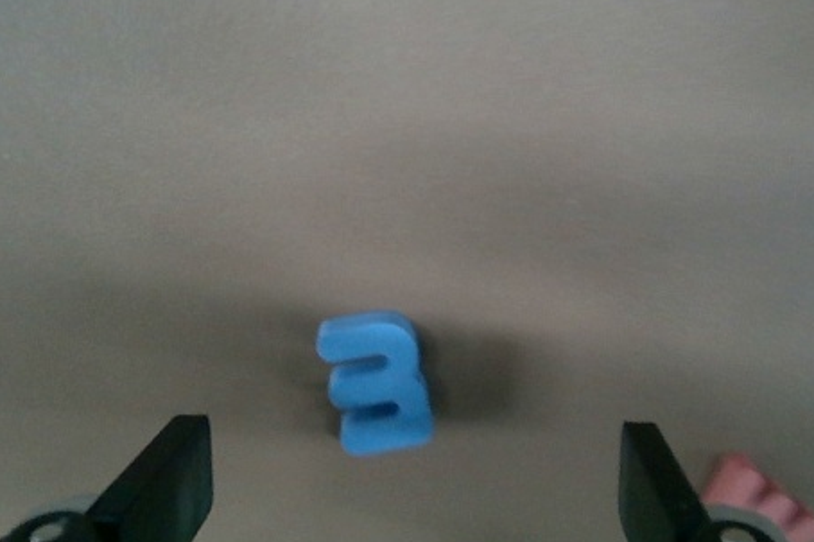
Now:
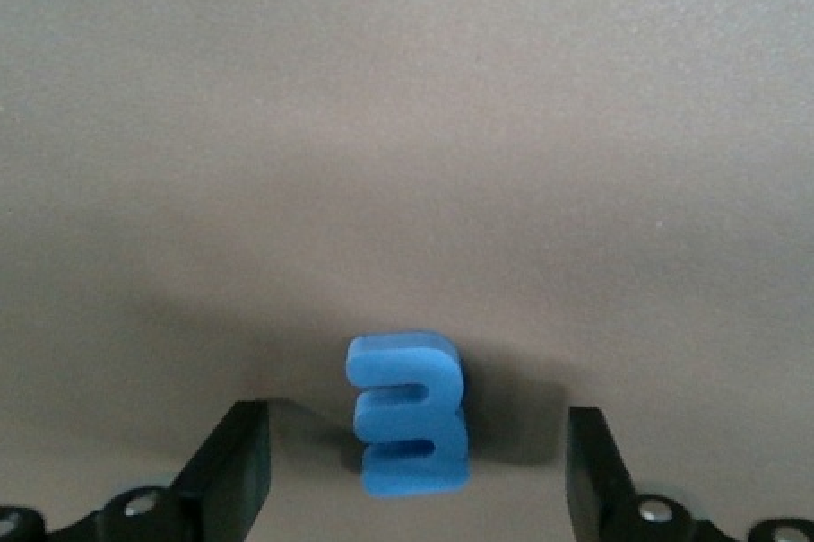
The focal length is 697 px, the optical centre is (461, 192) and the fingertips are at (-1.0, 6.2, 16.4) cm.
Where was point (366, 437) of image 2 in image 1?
[340, 404]
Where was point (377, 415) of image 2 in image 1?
[348, 385]
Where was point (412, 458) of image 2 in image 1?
[382, 419]
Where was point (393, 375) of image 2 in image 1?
[359, 347]
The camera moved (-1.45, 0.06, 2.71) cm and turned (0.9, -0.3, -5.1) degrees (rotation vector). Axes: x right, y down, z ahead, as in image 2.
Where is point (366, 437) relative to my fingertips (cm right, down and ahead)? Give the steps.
Same point in image 1: (340, 404)
Lens distortion: small
Without the rotation = (340, 404) rotated by (-0.9, 0.3, 5.1) degrees = (324, 404)
Disparity in x = 324 - 366 = -42 px
Pixels from centre = 324 - 461 = -137 px
Depth = (focal length · move right - pixels from centre · move ahead) / disparity = (697 · (-1.45) - (-137) · 2.71) / (-42) = (-1010.65 - (-371.27)) / (-42) = -639.38 / (-42) = 15.2 cm
Right of the camera = (x - centre x) · depth / focal length = (366 - 461) · 15.2 / 697 = -2.1 cm
Down from the camera = (y - centre y) · depth / focal length = (437 - 192) · 15.2 / 697 = 5.3 cm
Offset = (right, down, depth) - fingertips = (-2.1, 5.3, 15.2) - (-1.0, 6.2, 16.4) = (-1.1, -0.9, -1.2) cm
Is that point where the fingertips would close? yes
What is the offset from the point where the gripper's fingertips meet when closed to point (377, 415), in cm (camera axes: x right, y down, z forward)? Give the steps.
Same point in image 1: (348, 385)
Lens distortion: small
Without the rotation = (348, 385) rotated by (-0.9, 0.3, 5.1) degrees = (334, 386)
Disparity in x = 334 - 377 = -43 px
Pixels from centre = 334 - 461 = -127 px
Depth = (focal length · move right - pixels from centre · move ahead) / disparity = (697 · (-1.45) - (-127) · 2.71) / (-43) = (-1010.65 - (-344.17)) / (-43) = -666.48 / (-43) = 15.5 cm
Right of the camera = (x - centre x) · depth / focal length = (377 - 461) · 15.5 / 697 = -1.9 cm
Down from the camera = (y - centre y) · depth / focal length = (415 - 192) · 15.5 / 697 = 5.0 cm
Offset = (right, down, depth) - fingertips = (-1.9, 5.0, 15.5) - (-1.0, 6.2, 16.4) = (-0.9, -1.2, -0.9) cm
Is that point where the fingertips would close? maybe
